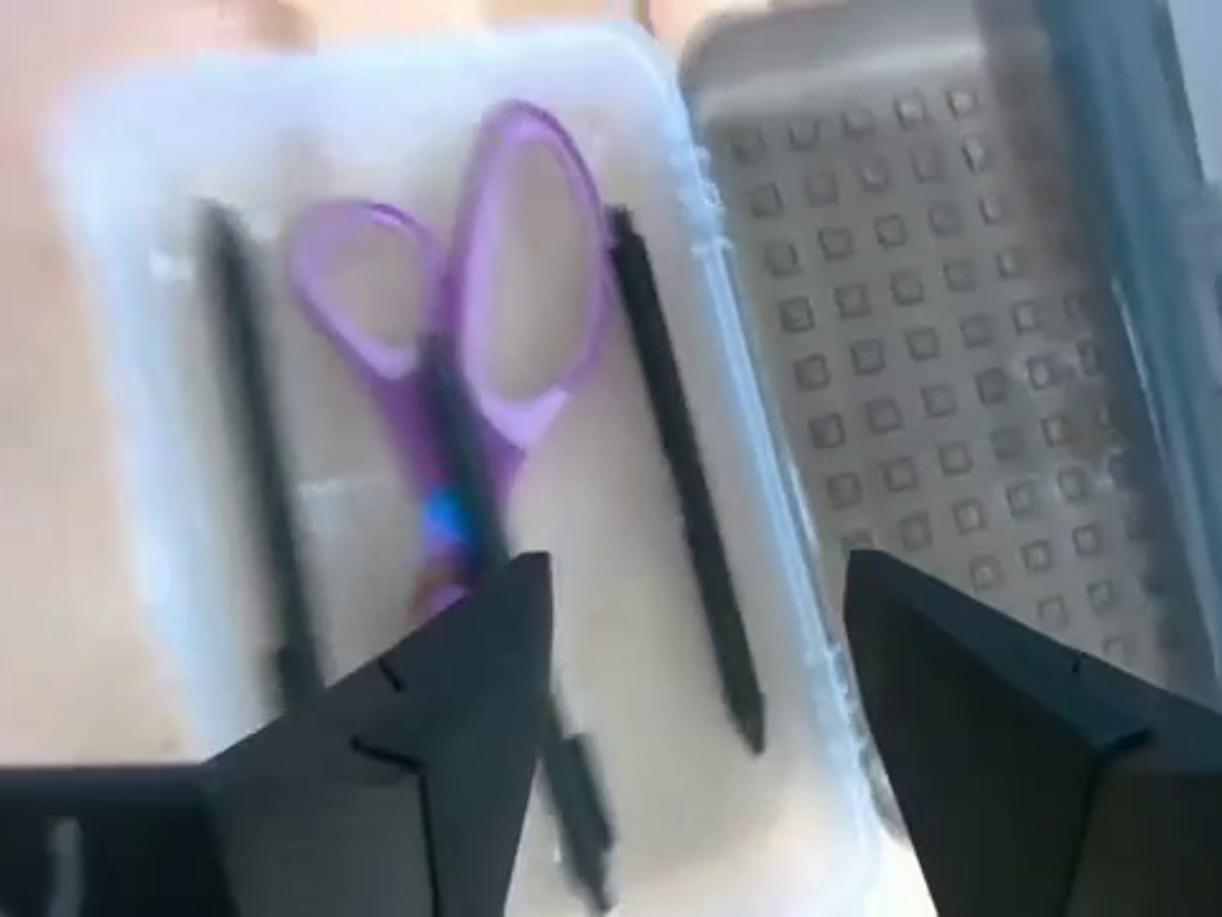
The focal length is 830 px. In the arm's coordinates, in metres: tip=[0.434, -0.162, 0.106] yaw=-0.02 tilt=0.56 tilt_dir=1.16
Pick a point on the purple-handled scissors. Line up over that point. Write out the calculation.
Purple-handled scissors: pixel (518, 128)
Where the gripper would land: (588, 594)
Gap right in the picture ≈ -0.021 m
Gap up in the picture ≈ 0.122 m
Picture right, in the arm's axes = (cos(yaw), sin(yaw)) = (cos(-0.02), sin(-0.02)) = (1.000, -0.020)
Picture up, in the arm's axes = (-sin(yaw), cos(yaw)) = (0.020, 1.000)
Move = gap right × picture right + gap up × picture up = -0.021 × (1.000, -0.020) + 0.122 × (0.020, 1.000) = (-0.019, 0.122) m
Goal = tip + move = (0.434, -0.162) + (-0.019, 0.122) = (0.415, -0.040) m
Length of the move = √((-0.019)² + 0.122²) = 0.123 m
Lined up to begin with (within 0.02 m)? 0.123 ≥ 0.02, so no
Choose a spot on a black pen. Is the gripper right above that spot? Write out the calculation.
Black pen: pixel (630, 255)
Where the gripper would land: (588, 594)
Gap right in the picture ≈ 0.008 m
Gap up in the picture ≈ 0.088 m
Picture right, in the arm's axes = (cos(yaw), sin(yaw)) = (cos(-0.02), sin(-0.02)) = (1.000, -0.020)
Picture up, in the arm's axes = (-sin(yaw), cos(yaw)) = (0.020, 1.000)
Move = gap right × picture right + gap up × picture up = 0.008 × (1.000, -0.020) + 0.088 × (0.020, 1.000) = (0.010, 0.088) m
Goal = tip + move = (0.434, -0.162) + (0.010, 0.088) = (0.444, -0.074) m
Length of the move = √(0.010² + 0.088²) = 0.089 m
Lined up (within 0.02 m)? 0.089 ≥ 0.02, so no
